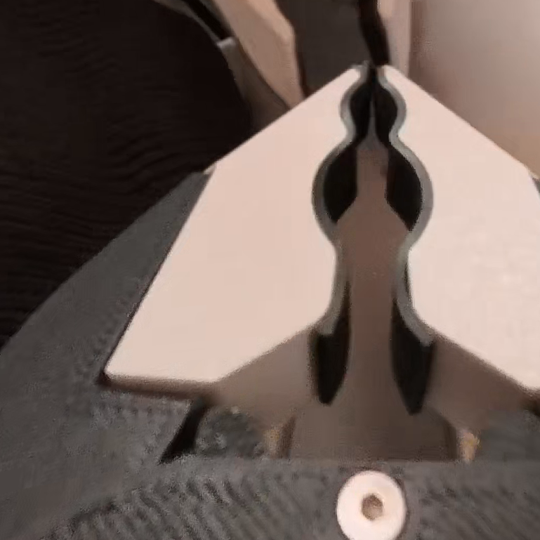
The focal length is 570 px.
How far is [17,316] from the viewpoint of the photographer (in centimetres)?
19.3

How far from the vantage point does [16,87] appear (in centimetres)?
22.2

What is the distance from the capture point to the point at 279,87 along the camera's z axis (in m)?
0.16

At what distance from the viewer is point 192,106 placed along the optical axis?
0.803 feet

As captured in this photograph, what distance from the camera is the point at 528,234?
0.08 m
